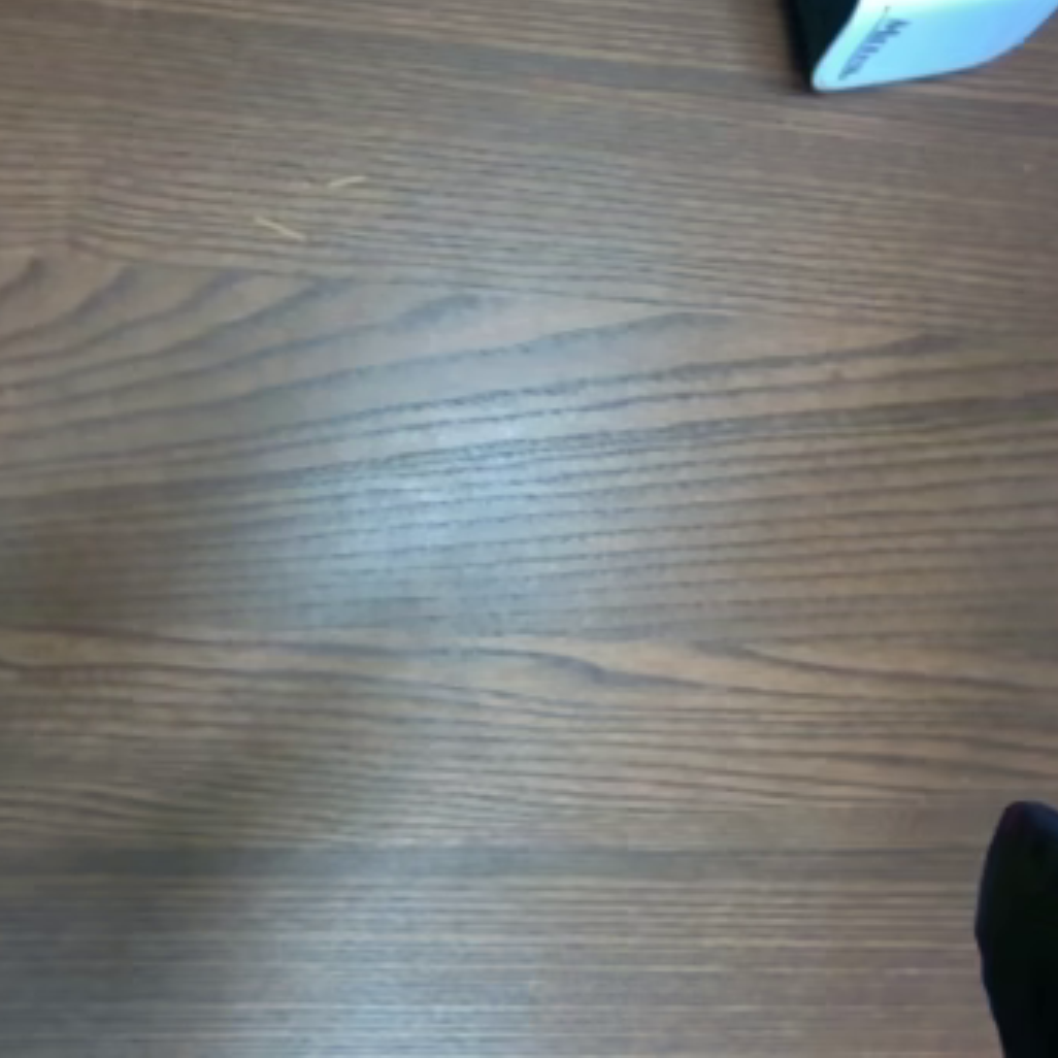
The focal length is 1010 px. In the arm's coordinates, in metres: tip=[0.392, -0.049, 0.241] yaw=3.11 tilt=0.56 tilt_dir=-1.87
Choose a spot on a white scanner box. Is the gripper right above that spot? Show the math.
White scanner box: pixel (914, 10)
Where the gripper would land: (310, 662)
Offset right in the image ≈ 0.193 m
Offset up in the image ≈ 0.218 m
Image right, in the arm's axes = (cos(yaw), sin(yaw)) = (cos(3.11), sin(3.11)) = (-1.000, 0.032)
Image up, in the arm's axes = (-sin(yaw), cos(yaw)) = (-0.032, -1.000)
Move = offset right · image right + offset up · image up = 0.193 · (-1.000, 0.032) + 0.218 · (-0.032, -1.000) = (-0.200, -0.212) m
Goal = tip + move = (0.392, -0.049) + (-0.200, -0.212) = (0.192, -0.261) m
Distance to move = √((-0.200)² + (-0.212)²) = 0.291 m
Lined up (within 0.02 m)? 0.291 ≥ 0.02, so no
